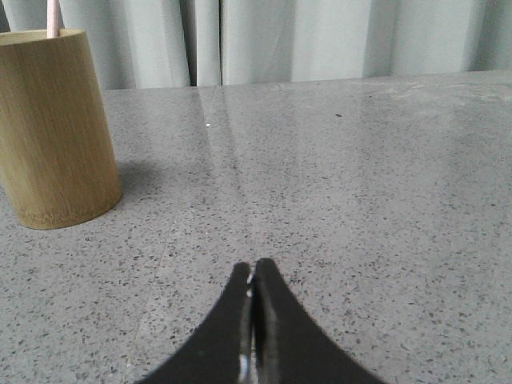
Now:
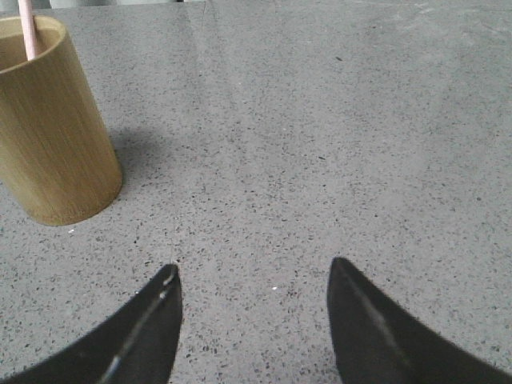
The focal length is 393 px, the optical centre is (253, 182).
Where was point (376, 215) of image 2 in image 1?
[385, 218]
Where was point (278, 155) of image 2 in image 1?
[280, 177]
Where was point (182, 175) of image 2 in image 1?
[182, 191]
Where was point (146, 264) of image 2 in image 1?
[135, 258]
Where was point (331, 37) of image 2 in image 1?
[330, 103]
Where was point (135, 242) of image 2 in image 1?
[126, 240]
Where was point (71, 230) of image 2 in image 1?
[60, 232]
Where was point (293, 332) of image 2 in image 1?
hidden
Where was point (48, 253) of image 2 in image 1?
[32, 250]
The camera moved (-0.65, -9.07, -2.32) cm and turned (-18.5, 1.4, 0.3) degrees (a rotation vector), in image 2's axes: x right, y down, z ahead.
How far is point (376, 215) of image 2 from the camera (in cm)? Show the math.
In image 1: (385, 218)
Lens distortion: small
Corrected for the turn = (385, 218) rotated by (18.5, -1.4, -0.3) degrees = (377, 89)
Parallax in y = 89 - 215 = -126 px
Pixels from centre = 89 - 182 = -93 px
Depth = (focal length × move down - pixels from centre × move ahead) / parallax = (393 × (-9.07) - (-93) × (-2.32)) / (-126) = (-3564.51 - 215.76) / (-126) = -3780.27 / (-126) = 30.0 cm
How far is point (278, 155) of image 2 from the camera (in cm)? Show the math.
In image 1: (280, 177)
Lens distortion: small
Corrected for the turn = (280, 177) rotated by (18.5, -1.4, -0.3) degrees = (271, 45)
Parallax in y = 45 - 155 = -110 px
Pixels from centre = 45 - 182 = -137 px
Depth = (focal length × move down - pixels from centre × move ahead) / parallax = (393 × (-9.07) - (-137) × (-2.32)) / (-110) = (-3564.51 - 317.84) / (-110) = -3882.35 / (-110) = 35.3 cm
